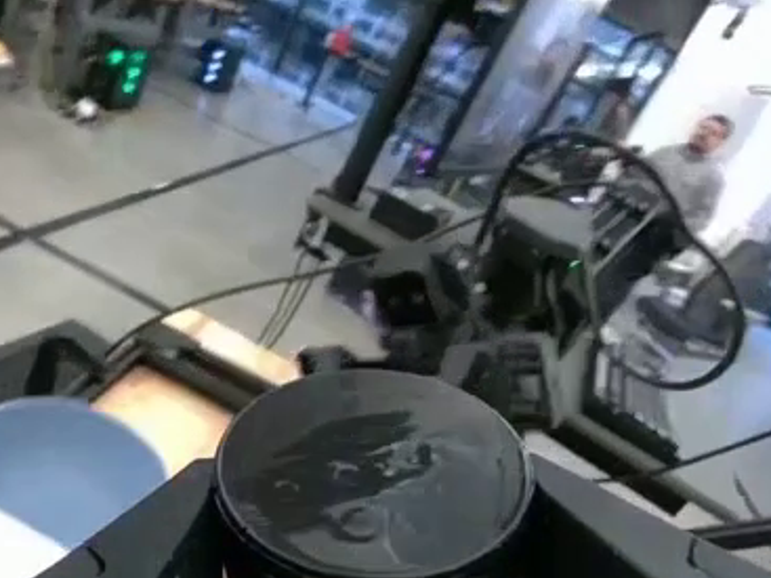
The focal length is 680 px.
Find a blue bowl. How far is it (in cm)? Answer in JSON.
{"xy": [49, 459], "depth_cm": 52.3}
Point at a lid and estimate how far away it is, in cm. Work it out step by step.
Location: (370, 465)
Edges: (230, 531), (515, 531)
Apparent size = 515 − 230 = 285 px
Physical size ≈ 3.4 cm
Distance from the camera = focal length × physical size ÷ apparent size = 680 × 3.4 ÷ 285 = 8.1 cm
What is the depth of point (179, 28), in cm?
508.7
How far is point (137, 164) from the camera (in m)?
3.909
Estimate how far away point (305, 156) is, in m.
5.165
